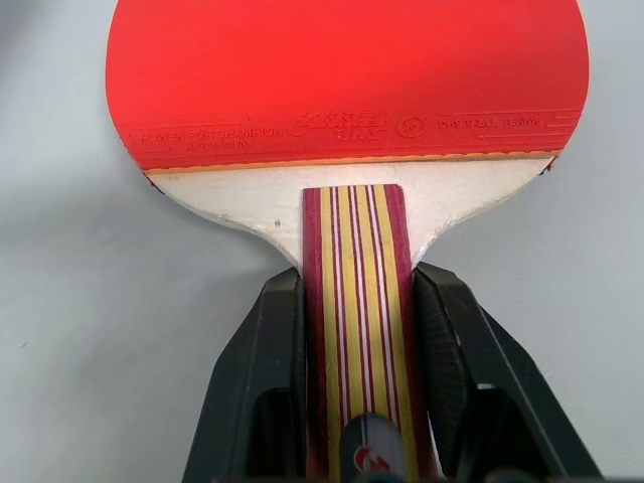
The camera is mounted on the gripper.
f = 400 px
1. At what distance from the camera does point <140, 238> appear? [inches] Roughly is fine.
Approximately 5in
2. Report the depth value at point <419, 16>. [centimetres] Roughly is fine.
Approximately 11cm
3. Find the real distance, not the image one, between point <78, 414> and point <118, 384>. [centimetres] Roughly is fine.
Approximately 1cm
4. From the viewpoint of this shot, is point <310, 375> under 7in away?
Yes
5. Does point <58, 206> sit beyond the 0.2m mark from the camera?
No
